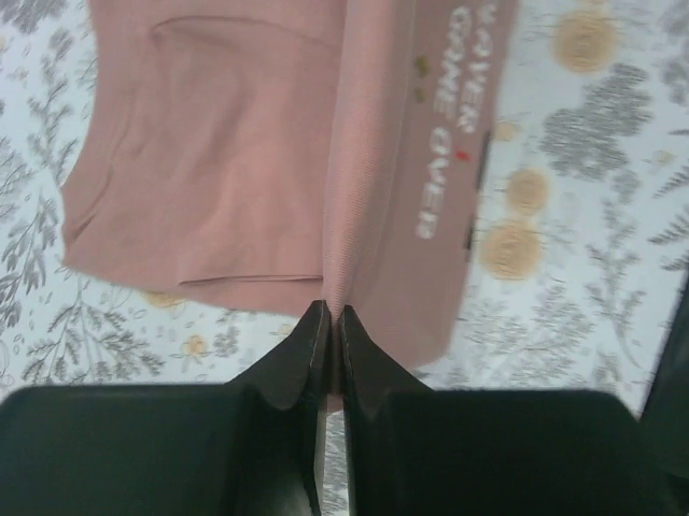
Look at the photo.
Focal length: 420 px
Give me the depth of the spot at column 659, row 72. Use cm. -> 27.4 cm from the camera.
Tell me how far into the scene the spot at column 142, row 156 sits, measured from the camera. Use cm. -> It's 29.5 cm away.
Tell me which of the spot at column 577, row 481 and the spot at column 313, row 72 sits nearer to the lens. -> The spot at column 577, row 481 is in front.
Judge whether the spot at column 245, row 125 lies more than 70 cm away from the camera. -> no
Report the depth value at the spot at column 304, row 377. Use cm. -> Approximately 8.2 cm.
